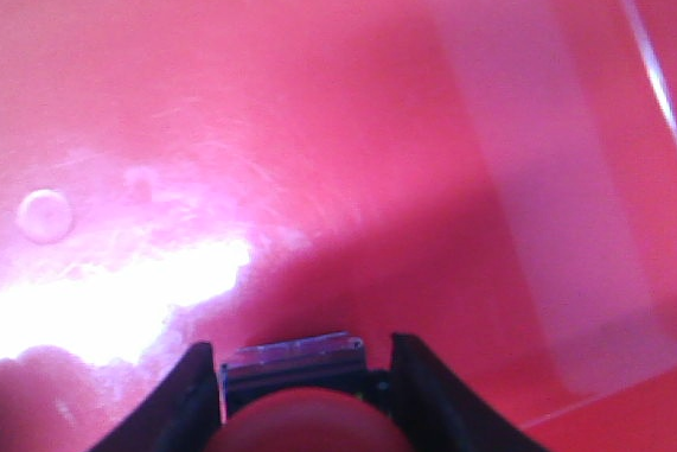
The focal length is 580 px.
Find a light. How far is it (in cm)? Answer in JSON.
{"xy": [104, 316], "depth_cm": 17.0}
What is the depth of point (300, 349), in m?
0.150
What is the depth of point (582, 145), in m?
0.162
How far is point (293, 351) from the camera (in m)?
0.150
